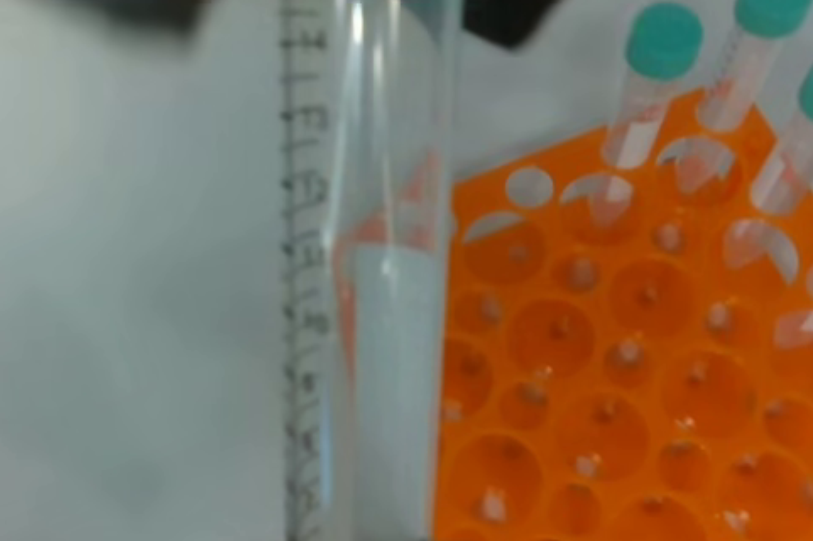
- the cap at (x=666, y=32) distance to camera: 10.9 in
